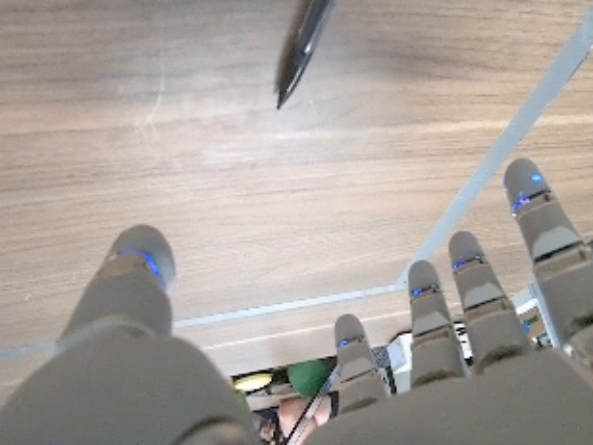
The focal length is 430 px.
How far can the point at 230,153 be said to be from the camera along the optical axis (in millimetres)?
229

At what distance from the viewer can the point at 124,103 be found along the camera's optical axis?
19.3 cm

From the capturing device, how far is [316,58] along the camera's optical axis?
18.9cm

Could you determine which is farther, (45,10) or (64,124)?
(64,124)

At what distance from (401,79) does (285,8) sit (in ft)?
0.218

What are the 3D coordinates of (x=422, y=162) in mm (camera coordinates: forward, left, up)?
(266, -80, 34)

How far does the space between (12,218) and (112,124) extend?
0.299 feet

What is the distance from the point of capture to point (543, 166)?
0.296m

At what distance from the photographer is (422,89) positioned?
214 mm

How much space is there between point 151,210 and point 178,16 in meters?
0.121

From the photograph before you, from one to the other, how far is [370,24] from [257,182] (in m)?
0.105

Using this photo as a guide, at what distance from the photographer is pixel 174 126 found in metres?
0.209

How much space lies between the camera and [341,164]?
25.3 centimetres

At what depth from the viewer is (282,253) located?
0.335m

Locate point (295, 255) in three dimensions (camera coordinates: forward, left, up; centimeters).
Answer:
(34.3, -0.1, -2.5)

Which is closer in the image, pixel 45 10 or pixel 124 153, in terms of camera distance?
pixel 45 10

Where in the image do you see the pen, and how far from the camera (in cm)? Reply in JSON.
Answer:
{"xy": [322, 2], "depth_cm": 16.4}

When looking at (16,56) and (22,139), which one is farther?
(22,139)
